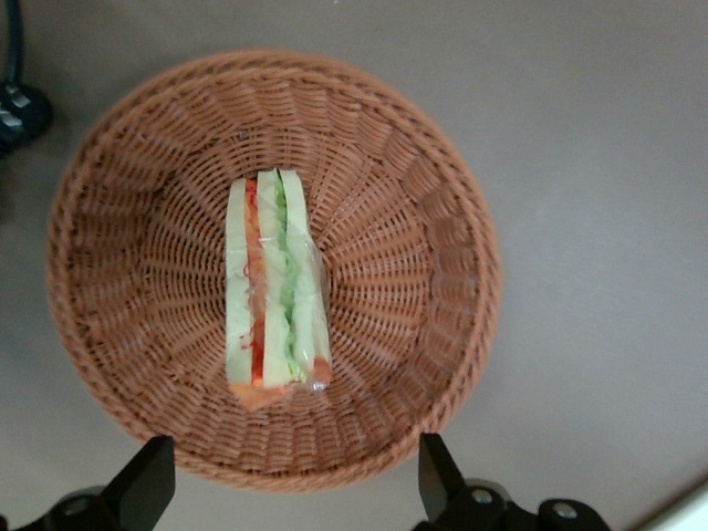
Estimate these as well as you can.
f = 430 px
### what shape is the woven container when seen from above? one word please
round

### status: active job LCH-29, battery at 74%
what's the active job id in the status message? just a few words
job LCH-29

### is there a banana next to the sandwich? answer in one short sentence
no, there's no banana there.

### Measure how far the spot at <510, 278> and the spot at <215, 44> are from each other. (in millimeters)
269 millimeters.

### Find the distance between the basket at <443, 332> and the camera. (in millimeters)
305 millimeters.

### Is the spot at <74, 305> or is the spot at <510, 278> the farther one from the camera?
The spot at <510, 278>.

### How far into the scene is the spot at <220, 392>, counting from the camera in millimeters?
325 millimeters.

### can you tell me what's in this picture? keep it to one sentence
a wrapped sandwich sits in a round brown wicker basket on a grey surface, with two black gripper fingers at the bottom edge.

